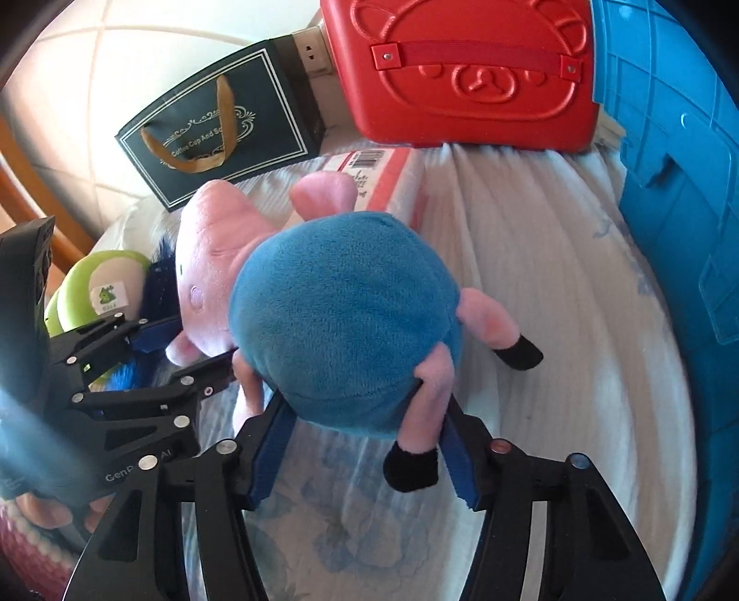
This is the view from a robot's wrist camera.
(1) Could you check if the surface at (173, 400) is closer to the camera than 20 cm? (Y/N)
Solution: Y
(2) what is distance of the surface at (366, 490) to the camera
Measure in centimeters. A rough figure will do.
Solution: 14 cm
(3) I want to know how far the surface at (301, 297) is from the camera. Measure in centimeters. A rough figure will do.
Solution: 9 cm
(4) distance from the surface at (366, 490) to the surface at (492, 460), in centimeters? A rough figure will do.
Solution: 10 cm
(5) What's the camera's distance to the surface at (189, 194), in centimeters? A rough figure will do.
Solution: 35 cm
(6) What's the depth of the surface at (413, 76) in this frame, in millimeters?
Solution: 195 mm
